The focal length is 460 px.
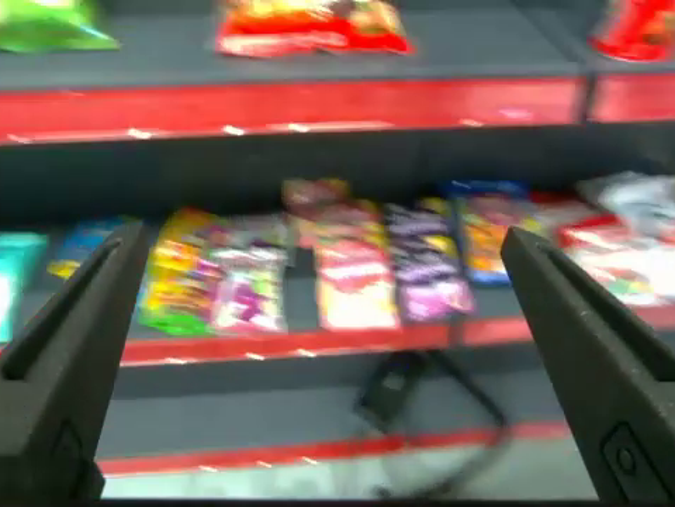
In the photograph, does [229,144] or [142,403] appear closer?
[229,144]

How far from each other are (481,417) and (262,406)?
1.611 feet

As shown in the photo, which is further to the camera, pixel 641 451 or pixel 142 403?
pixel 142 403

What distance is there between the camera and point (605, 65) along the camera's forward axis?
44.5cm

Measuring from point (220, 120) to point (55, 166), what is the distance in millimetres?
528

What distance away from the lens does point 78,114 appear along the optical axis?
0.369 metres

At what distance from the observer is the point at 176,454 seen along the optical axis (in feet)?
2.985

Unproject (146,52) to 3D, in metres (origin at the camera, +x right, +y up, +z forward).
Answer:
(-0.175, 0.184, 0.411)

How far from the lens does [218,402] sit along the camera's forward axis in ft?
3.214

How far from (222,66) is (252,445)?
786 mm

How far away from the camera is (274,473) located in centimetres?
99.2

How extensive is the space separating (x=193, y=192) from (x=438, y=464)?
2.630 ft

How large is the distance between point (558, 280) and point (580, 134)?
2.920ft

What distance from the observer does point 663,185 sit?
92.6 cm

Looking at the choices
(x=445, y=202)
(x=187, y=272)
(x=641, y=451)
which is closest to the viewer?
(x=641, y=451)

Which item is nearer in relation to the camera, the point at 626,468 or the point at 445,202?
the point at 626,468

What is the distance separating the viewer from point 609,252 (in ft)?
2.691

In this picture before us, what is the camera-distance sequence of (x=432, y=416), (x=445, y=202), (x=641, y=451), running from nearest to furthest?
1. (x=641, y=451)
2. (x=445, y=202)
3. (x=432, y=416)

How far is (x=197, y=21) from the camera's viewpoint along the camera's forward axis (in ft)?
1.517

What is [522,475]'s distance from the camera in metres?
1.077

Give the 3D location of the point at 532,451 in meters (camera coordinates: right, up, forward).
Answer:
(0.452, -0.463, 1.108)

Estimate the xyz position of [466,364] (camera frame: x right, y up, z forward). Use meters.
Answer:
(0.304, -0.266, 1.125)

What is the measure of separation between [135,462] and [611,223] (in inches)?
39.88
